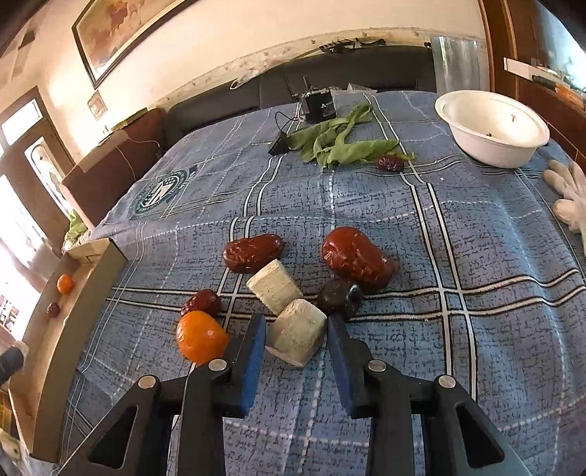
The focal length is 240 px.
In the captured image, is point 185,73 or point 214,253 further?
point 185,73

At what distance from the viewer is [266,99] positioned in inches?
44.17

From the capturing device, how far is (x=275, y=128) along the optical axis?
415mm

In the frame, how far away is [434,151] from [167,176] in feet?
1.48

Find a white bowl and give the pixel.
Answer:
(491,127)

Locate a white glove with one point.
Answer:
(582, 212)

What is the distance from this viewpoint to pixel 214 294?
15.7 centimetres

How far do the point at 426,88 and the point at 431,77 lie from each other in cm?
6.9

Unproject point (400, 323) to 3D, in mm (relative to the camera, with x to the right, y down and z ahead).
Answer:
(61, 47, 118)

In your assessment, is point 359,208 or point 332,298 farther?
point 359,208

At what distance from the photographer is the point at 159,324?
16.6cm

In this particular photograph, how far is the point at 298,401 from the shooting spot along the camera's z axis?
0.338ft

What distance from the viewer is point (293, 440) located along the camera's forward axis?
8.7 centimetres

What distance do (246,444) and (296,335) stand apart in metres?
0.07

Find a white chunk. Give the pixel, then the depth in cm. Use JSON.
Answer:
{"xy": [298, 336], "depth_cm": 11.4}

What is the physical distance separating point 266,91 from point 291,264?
123.8 centimetres

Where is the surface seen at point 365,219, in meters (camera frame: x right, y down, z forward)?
(0.058, -0.015, 0.185)

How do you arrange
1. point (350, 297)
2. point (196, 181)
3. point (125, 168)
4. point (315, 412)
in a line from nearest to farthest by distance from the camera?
1. point (315, 412)
2. point (350, 297)
3. point (196, 181)
4. point (125, 168)

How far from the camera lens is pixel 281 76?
3.421 feet

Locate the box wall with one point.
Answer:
[77,328]

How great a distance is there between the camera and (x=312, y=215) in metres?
0.20

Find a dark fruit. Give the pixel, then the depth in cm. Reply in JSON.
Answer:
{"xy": [339, 296], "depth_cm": 12.5}
